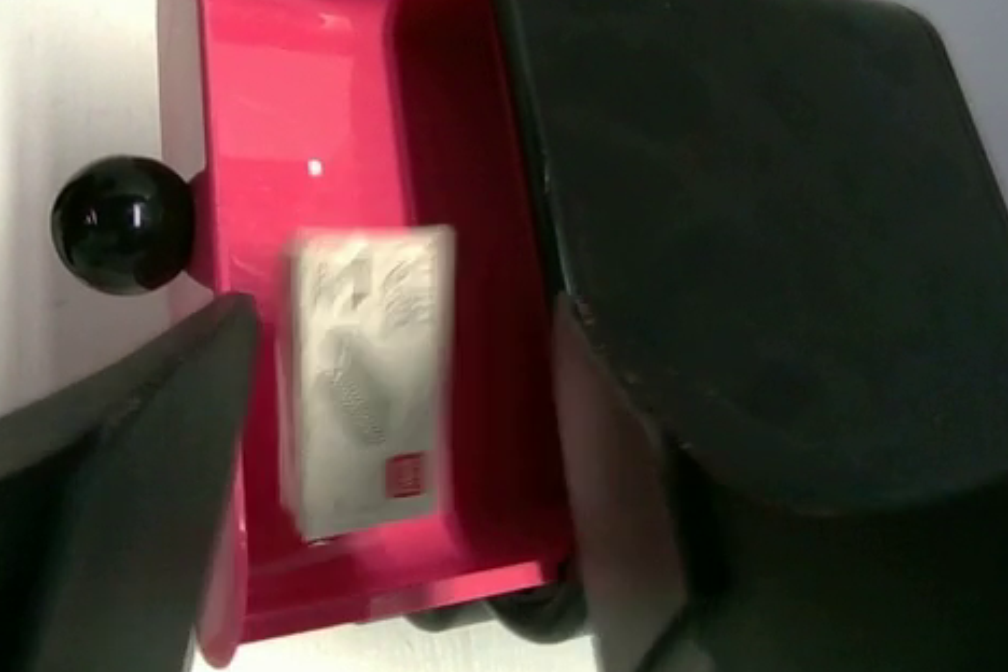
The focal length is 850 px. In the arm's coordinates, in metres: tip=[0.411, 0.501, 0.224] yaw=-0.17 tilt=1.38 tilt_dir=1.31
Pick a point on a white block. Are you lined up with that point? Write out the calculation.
White block: pixel (369, 378)
Spot straight below the gripper: (363, 345)
Error right in the picture ≈ 0.003 m
Error up in the picture ≈ -0.006 m
Picture right, in the arm's axes = (cos(yaw), sin(yaw)) = (cos(-0.17), sin(-0.17)) = (0.986, -0.169)
Picture up, in the arm's axes = (-sin(yaw), cos(yaw)) = (0.169, 0.986)
Move = error right × picture right + error up × picture up = 0.003 × (0.986, -0.169) + (-0.006) × (0.169, 0.986) = (0.002, -0.006) m
Goal = tip + move = (0.411, 0.501) + (0.002, -0.006) = (0.413, 0.495) m
Length of the move = √(0.002² + (-0.006)²) = 0.006 m
Lined up (within 0.02 m)? 0.006 < 0.02, so yes
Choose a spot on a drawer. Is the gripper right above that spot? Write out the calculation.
Drawer: pixel (266, 37)
Spot straight below the gripper: (363, 345)
Error right in the picture ≈ -0.017 m
Error up in the picture ≈ 0.100 m
Picture right, in the arm's axes = (cos(yaw), sin(yaw)) = (cos(-0.17), sin(-0.17)) = (0.986, -0.169)
Picture up, in the arm's axes = (-sin(yaw), cos(yaw)) = (0.169, 0.986)
Move = error right × picture right + error up × picture up = -0.017 × (0.986, -0.169) + 0.100 × (0.169, 0.986) = (0.000, 0.101) m
Goal = tip + move = (0.411, 0.501) + (0.000, 0.101) = (0.411, 0.602) m
Length of the move = √(0.000² + 0.101²) = 0.101 m
Lined up (within 0.02 m)? 0.101 ≥ 0.02, so no
